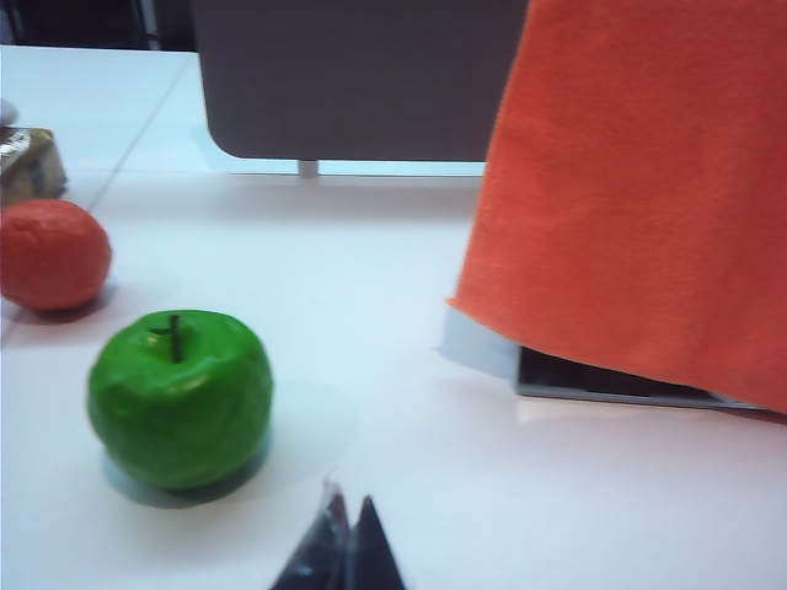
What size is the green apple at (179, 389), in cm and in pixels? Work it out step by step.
Real size ≈ 8.8 cm
Opposite edges: (179, 310), (179, 497)
Size in the image = 497 - 310 = 187 px
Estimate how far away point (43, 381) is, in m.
0.320
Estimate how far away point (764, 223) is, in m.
0.306
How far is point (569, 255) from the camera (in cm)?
31.1
